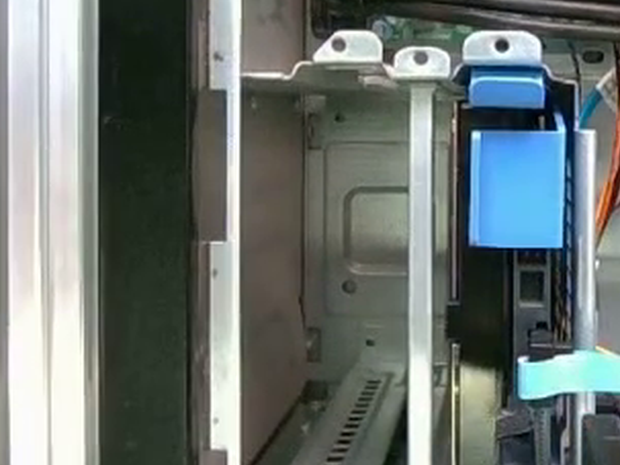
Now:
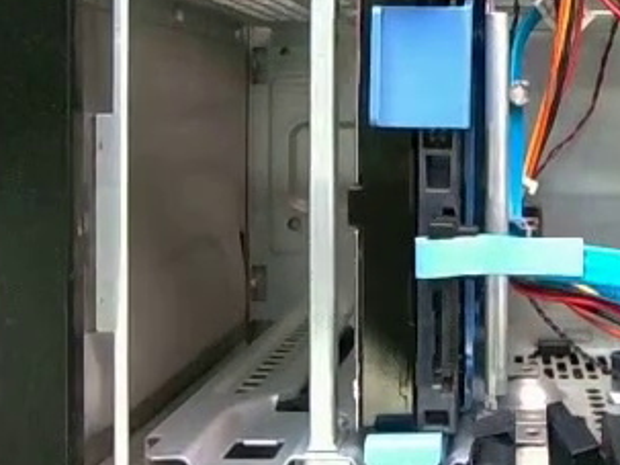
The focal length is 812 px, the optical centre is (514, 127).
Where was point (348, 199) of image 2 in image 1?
[446, 314]
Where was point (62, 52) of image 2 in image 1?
[181, 187]
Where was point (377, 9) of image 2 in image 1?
[476, 134]
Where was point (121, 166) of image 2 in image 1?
[234, 292]
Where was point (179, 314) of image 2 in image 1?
[255, 397]
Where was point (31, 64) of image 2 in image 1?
[152, 199]
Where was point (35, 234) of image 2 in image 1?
[156, 361]
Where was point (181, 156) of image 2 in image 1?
[254, 239]
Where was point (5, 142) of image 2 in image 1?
[126, 273]
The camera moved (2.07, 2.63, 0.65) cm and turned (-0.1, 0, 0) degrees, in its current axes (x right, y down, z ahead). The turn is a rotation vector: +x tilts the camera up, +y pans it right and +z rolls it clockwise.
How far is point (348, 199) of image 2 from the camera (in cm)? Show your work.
In image 1: (446, 314)
Lens distortion: small
With the camera's turn undone = (446, 314) rotated by (0.1, 0, 0) degrees = (446, 313)
Disparity in y = 313 - 199 = 114 px
Pixels from centre = 313 - 127 = 186 px
Depth = (focal length · move down - pixels from centre · move ahead) / disparity = (812 · 2.63 - 186 · 0.65) / 114 = (2135.56 - 120.9) / 114 = 2014.66 / 114 = 17.7 cm
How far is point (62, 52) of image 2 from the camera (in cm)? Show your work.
In image 1: (181, 187)
Lens distortion: small
With the camera's turn undone = (181, 187) rotated by (0.1, 0, 0) degrees = (181, 186)
Disparity in y = 186 - 52 = 134 px
Pixels from centre = 186 - 127 = 59 px
Depth = (focal length · move down - pixels from centre · move ahead) / disparity = (812 · 2.63 - 59 · 0.65) / 134 = (2135.56 - 38.35) / 134 = 2097.21 / 134 = 15.7 cm
